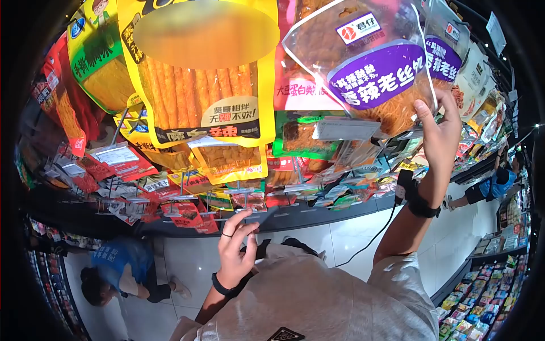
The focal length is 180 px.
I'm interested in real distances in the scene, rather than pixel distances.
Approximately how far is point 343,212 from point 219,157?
1.195 metres

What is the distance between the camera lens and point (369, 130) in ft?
0.749

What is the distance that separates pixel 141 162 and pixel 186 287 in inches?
53.47

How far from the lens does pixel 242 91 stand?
14.8 centimetres

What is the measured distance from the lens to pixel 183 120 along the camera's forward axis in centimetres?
15.5

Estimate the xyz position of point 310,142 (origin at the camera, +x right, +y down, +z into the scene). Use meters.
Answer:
(0.074, -0.073, 0.417)

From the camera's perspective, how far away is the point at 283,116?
1.051ft

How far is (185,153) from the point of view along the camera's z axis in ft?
1.201

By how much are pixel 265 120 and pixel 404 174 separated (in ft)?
0.898

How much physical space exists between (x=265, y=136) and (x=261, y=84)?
0.062 metres

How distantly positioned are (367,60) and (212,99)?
17.0cm

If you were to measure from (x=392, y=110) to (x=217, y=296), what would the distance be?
18.82 inches

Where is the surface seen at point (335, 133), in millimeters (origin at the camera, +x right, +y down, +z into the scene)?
(77, -54, 230)

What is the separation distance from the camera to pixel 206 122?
0.514 ft

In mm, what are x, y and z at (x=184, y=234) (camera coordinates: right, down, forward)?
(-866, 553, 1336)

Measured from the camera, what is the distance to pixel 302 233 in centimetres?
152.7

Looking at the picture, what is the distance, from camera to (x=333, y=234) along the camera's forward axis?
1.530 metres

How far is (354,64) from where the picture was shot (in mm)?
154
